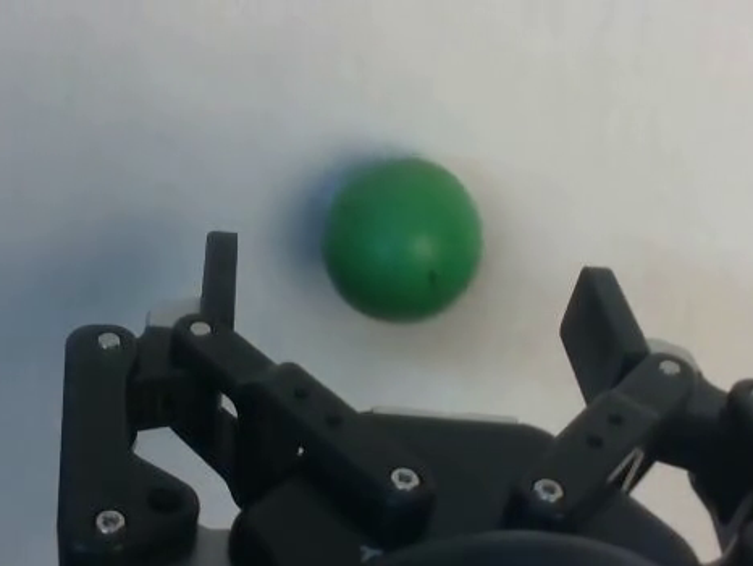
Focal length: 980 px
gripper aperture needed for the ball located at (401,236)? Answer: ~1.7 inches.
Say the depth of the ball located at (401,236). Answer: ~9.7 inches.
